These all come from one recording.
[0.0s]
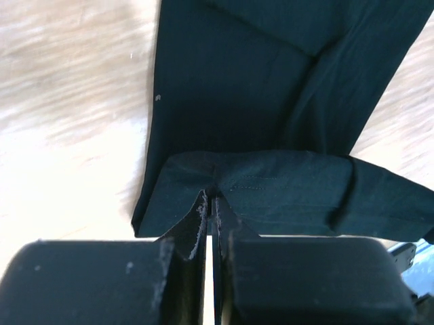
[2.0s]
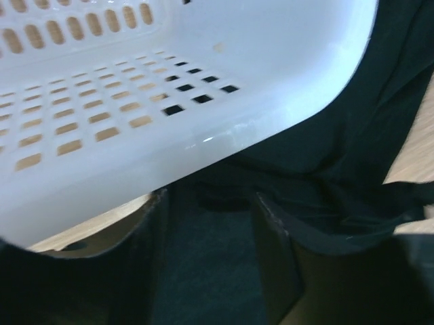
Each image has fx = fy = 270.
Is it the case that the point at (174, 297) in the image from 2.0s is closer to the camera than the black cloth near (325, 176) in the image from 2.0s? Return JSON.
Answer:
{"result": true}
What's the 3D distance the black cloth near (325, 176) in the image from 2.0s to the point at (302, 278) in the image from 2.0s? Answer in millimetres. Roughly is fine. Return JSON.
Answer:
{"result_mm": 188}
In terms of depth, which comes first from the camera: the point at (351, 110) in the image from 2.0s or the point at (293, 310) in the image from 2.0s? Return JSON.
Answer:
{"result": "point at (293, 310) in the image from 2.0s"}
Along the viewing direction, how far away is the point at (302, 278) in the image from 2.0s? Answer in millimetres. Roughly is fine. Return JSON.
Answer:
{"result_mm": 69}
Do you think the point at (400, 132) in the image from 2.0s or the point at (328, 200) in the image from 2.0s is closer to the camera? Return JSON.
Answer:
{"result": "point at (328, 200) in the image from 2.0s"}
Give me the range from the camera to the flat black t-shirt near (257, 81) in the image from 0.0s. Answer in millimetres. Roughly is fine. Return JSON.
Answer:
{"result_mm": 238}
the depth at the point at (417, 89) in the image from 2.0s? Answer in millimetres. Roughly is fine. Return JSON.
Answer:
{"result_mm": 271}
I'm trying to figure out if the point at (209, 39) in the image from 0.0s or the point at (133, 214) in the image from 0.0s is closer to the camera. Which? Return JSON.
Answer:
{"result": "point at (209, 39) in the image from 0.0s"}
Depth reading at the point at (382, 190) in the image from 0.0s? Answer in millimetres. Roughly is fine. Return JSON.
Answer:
{"result_mm": 223}
